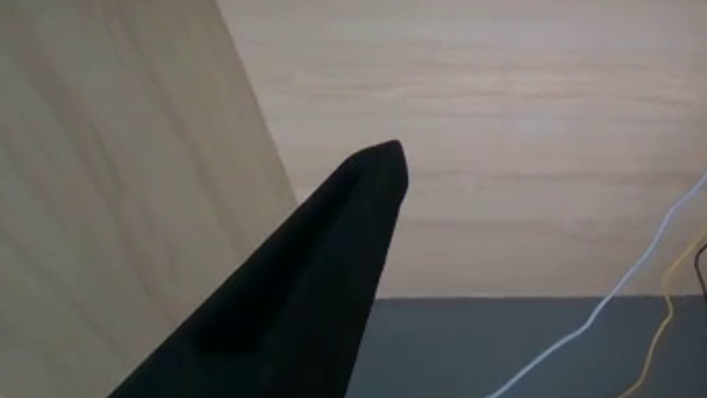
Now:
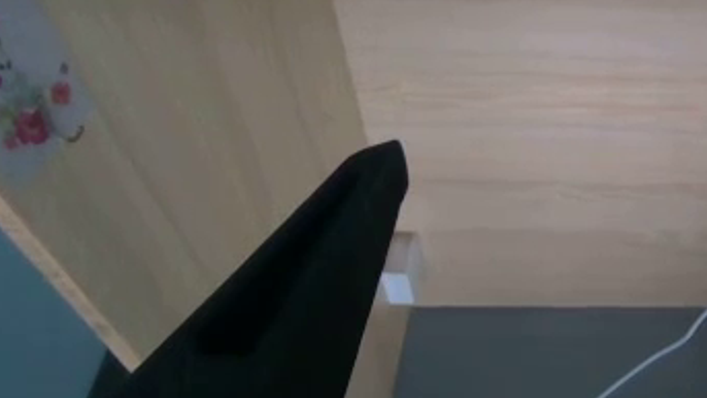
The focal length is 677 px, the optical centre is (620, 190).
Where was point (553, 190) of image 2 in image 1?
[461, 179]
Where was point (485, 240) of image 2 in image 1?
[402, 229]
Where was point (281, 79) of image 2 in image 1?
[134, 65]
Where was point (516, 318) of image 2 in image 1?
[442, 308]
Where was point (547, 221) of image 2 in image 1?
[460, 210]
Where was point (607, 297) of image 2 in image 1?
[533, 287]
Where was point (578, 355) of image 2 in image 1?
[500, 344]
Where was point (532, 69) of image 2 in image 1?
[420, 57]
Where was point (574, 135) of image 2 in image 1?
[472, 123]
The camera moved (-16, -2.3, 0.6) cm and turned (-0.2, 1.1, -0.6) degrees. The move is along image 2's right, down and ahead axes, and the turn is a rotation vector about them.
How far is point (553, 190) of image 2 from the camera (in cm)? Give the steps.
Match in image 1: (461, 179)
Lens distortion: small
Without the rotation = (461, 179) rotated by (0.2, -1.1, 0.6) degrees = (447, 175)
Parallax in x = 447 - 553 = -106 px
Pixels from centre = 447 - 620 = -173 px
Depth = (focal length * move right - pixels from centre * move ahead) / parallax = (677 * (-16) - (-173) * 0.6) / (-106) = (-10832 - (-103.8)) / (-106) = -10728.2 / (-106) = 101.2 cm
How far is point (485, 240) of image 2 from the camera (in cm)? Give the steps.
Match in image 1: (402, 229)
Lens distortion: small
Without the rotation = (402, 229) rotated by (0.2, -1.1, 0.6) degrees = (387, 225)
Parallax in x = 387 - 485 = -98 px
Pixels from centre = 387 - 620 = -233 px
Depth = (focal length * move right - pixels from centre * move ahead) / parallax = (677 * (-16) - (-233) * 0.6) / (-98) = (-10832 - (-139.8)) / (-98) = -10692.2 / (-98) = 109.1 cm
